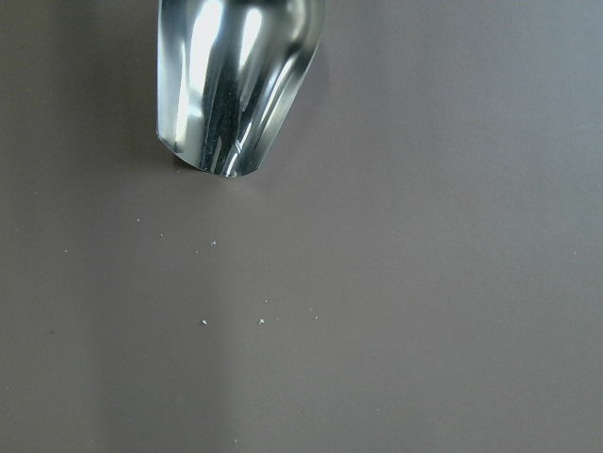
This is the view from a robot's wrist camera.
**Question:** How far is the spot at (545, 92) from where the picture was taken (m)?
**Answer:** Approx. 0.293 m.

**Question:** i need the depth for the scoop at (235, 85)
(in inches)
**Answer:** Approx. 10.8 in.

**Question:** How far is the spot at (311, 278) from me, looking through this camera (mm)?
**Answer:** Approx. 300 mm.

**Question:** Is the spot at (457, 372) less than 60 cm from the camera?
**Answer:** Yes.

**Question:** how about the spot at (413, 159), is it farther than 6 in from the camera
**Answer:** Yes.

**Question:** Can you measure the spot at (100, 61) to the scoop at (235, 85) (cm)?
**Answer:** Approx. 9.7 cm.

